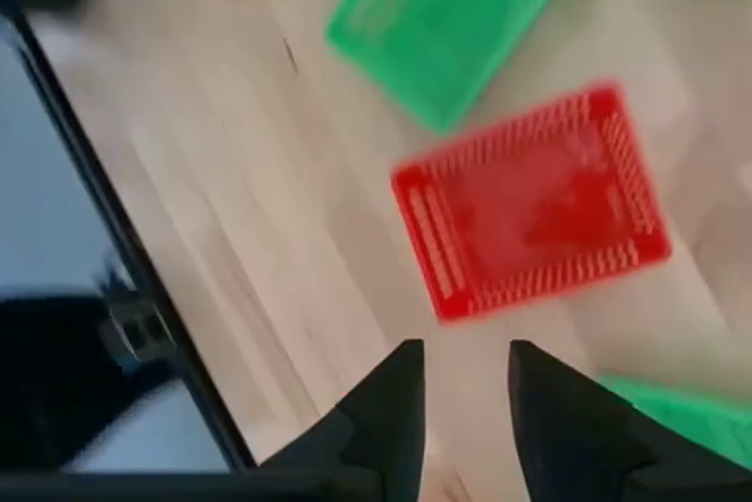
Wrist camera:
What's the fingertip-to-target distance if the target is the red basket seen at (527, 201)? 270 mm
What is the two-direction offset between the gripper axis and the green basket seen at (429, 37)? 6 mm to the left, 85 mm up
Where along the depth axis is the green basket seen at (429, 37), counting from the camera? 369 mm
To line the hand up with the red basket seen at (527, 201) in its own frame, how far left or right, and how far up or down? 63 mm to the right, 25 mm down
